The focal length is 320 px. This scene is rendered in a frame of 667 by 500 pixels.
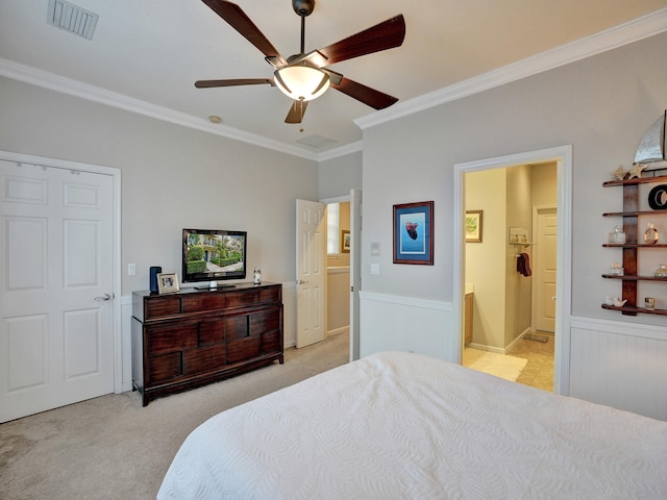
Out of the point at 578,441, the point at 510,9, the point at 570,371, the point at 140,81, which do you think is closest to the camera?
the point at 578,441

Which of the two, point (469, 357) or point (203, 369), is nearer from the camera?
point (203, 369)

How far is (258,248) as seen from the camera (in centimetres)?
430

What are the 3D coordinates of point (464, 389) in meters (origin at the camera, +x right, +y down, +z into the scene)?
(0.66, 0.71, 1.63)

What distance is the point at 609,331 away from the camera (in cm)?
222

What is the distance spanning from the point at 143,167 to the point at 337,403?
3.14m

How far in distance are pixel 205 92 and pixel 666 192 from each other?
360cm

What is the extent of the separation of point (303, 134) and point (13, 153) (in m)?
2.78

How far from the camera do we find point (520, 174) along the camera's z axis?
487cm

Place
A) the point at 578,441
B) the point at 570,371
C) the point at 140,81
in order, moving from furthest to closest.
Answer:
the point at 140,81
the point at 570,371
the point at 578,441

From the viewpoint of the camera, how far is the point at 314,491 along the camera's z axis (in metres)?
0.94

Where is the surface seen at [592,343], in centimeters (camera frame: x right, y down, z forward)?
(184, 66, 229)

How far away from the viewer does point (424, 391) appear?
5.31 feet

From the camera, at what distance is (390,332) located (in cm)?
345

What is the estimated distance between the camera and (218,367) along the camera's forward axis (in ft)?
11.1

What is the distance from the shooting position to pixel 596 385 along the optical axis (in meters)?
2.25

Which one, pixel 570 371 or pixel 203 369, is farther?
pixel 203 369

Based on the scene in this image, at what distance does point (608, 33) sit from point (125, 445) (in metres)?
4.40

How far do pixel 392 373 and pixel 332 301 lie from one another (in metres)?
3.56

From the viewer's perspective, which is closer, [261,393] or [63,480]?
[63,480]

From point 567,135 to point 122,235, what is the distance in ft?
13.0

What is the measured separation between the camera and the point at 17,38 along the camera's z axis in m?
2.28

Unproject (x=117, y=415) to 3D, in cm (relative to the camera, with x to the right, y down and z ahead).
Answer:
(-185, 141, 276)
